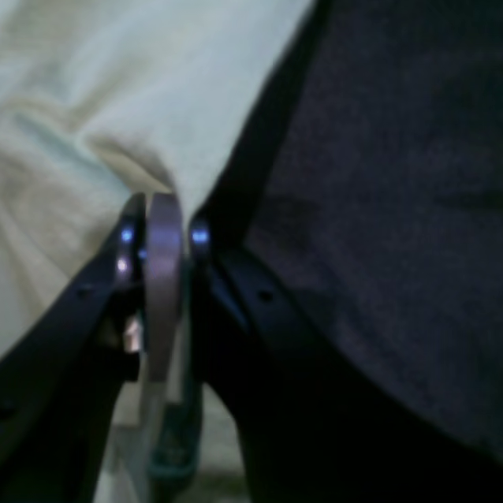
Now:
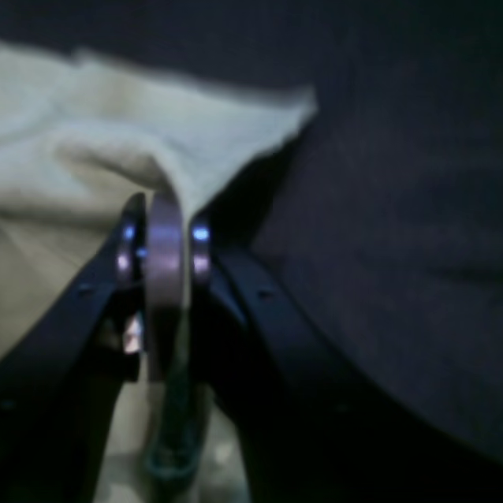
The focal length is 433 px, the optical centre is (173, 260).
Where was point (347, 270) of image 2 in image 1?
[341, 206]
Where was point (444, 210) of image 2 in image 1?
[458, 124]
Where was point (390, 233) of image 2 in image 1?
[392, 158]
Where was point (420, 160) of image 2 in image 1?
[427, 62]
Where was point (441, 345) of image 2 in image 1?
[458, 288]
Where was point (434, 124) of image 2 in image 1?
[444, 14]
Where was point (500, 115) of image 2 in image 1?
out of view
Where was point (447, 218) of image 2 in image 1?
[462, 133]
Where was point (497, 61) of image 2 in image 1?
out of view
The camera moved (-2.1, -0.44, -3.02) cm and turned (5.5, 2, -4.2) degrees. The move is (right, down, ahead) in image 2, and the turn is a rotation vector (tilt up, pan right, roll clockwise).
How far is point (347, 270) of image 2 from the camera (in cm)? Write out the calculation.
Same point in image 1: (341, 206)
Lens distortion: small
Corrected for the turn = (341, 206) rotated by (-5.5, -2, 4.2) degrees = (325, 260)
Disparity in x = 325 - 347 = -22 px
Pixels from centre = 325 - 173 = 152 px
Depth = (focal length * move right - pixels from centre * move ahead) / disparity = (433 * (-2.1) - 152 * (-3.02)) / (-22) = (-909.3 - (-459.04)) / (-22) = -450.26 / (-22) = 20.5 cm
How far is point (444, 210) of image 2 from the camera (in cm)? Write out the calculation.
Same point in image 1: (458, 124)
Lens distortion: small
Corrected for the turn = (458, 124) rotated by (-5.5, -2, 4.2) degrees = (438, 190)
Disparity in y = 190 - 210 = -20 px
Pixels from centre = 190 - 260 = -70 px
Depth = (focal length * move down - pixels from centre * move ahead) / disparity = (433 * (-0.44) - (-70) * (-3.02)) / (-20) = (-190.52 - 211.4) / (-20) = -401.92 / (-20) = 20.1 cm
